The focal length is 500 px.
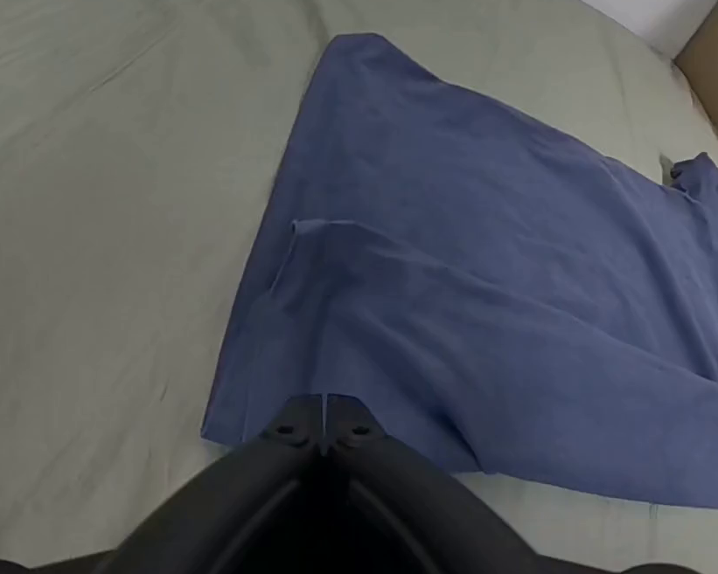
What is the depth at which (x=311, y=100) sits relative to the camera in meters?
0.358

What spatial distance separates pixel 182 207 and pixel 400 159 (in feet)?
0.555

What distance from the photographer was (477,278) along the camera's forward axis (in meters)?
0.319

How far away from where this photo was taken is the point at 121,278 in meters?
0.237

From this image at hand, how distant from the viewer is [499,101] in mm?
441

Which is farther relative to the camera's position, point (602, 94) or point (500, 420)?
point (602, 94)

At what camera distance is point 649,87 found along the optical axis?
29.22 inches

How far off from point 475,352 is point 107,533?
0.212m

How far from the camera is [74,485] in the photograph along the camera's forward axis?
182mm

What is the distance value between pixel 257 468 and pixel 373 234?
23.5 cm

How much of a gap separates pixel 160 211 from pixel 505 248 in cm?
23.9

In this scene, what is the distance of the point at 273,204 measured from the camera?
29.7 centimetres

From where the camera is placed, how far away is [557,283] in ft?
1.175

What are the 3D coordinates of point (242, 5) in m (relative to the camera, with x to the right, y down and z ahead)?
(-0.108, -0.259, 0.400)

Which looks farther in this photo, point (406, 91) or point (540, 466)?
point (406, 91)

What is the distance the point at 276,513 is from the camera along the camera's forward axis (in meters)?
0.075

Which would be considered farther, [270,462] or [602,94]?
[602,94]

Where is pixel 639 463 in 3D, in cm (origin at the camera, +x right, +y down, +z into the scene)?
(18.8, 12.7, 29.6)

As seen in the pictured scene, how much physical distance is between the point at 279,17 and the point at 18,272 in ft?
1.098

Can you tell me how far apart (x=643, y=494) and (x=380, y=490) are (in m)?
0.306

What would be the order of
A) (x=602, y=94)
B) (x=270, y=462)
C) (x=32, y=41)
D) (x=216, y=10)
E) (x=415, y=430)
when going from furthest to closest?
(x=602, y=94), (x=216, y=10), (x=32, y=41), (x=415, y=430), (x=270, y=462)

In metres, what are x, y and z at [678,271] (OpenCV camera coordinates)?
(0.313, -0.002, 0.428)

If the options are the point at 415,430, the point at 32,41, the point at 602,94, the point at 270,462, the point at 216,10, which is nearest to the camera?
the point at 270,462
